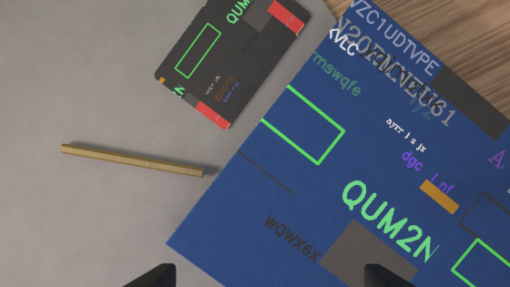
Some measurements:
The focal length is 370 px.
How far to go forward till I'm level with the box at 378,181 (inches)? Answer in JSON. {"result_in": 2.3}
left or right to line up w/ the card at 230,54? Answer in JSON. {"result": "left"}
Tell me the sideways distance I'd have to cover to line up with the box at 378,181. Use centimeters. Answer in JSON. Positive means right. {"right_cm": 6.2}
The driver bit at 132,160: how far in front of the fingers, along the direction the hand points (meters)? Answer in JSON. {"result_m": 0.067}
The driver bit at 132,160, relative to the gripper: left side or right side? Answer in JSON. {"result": "left"}
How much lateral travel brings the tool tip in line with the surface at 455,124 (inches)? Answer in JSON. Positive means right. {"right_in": 4.1}
